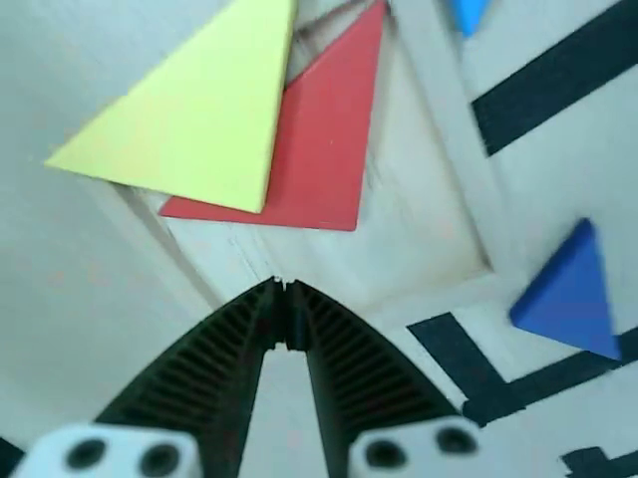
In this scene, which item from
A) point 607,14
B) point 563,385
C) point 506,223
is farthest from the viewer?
point 563,385

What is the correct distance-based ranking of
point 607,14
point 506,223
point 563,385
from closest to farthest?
point 607,14 → point 506,223 → point 563,385

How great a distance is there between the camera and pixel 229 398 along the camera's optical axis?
3.42 inches

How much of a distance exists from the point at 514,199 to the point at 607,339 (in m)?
0.071

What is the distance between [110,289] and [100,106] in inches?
2.94

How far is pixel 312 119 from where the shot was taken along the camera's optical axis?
0.451 feet

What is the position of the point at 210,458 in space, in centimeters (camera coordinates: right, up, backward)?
(-1.7, -3.8, -7.7)

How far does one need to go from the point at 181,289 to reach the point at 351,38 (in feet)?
0.364

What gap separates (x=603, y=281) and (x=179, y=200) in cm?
14.9

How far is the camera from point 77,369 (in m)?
0.208

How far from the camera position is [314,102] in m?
0.135

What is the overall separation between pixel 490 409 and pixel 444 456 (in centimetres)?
15.5

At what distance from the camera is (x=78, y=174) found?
0.152 metres

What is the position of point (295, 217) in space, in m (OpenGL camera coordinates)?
(-0.006, 0.006, -0.154)

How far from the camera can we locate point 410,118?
0.138m

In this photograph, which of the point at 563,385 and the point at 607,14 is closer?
the point at 607,14

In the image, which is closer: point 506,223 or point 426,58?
point 426,58

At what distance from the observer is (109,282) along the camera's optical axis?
18.0cm

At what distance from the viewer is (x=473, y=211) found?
15.1cm

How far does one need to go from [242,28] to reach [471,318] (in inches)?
5.28

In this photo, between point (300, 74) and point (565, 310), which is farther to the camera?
point (565, 310)

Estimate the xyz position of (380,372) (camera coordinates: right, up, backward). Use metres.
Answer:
(0.014, -0.028, -0.093)

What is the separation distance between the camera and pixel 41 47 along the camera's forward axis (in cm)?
13.5
